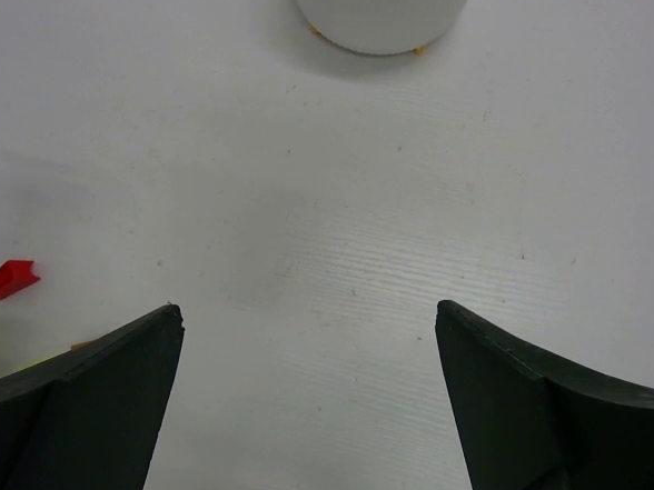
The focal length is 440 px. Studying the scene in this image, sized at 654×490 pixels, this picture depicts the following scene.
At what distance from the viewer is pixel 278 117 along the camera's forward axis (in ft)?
1.18

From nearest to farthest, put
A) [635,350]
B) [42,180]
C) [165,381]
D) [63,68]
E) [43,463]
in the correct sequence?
1. [43,463]
2. [165,381]
3. [635,350]
4. [42,180]
5. [63,68]

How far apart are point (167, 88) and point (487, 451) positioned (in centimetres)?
36.2

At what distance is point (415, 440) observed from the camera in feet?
0.96

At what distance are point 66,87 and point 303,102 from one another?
0.20 meters

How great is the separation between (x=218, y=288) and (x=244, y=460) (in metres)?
0.12

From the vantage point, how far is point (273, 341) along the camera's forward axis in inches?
12.29

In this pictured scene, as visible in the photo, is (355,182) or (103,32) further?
(103,32)

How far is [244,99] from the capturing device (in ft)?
1.19

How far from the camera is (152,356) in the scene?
0.12 m

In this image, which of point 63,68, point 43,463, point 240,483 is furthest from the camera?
point 63,68

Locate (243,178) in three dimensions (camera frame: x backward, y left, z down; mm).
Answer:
(-344, 66, -52)

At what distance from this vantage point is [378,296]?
32.0 cm

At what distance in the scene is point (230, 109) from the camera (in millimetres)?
360

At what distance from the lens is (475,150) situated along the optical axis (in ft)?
1.15

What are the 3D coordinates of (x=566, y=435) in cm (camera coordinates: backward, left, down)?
(-6.9, -3.8, 3.0)

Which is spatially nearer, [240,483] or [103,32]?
[240,483]

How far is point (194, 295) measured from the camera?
321 millimetres

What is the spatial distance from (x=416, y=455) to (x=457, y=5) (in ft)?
1.06

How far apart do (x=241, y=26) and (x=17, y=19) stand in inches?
7.85

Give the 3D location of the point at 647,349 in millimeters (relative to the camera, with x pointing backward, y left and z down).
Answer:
(-309, -228, 74)

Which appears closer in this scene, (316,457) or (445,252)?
(316,457)

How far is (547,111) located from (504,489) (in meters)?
0.34
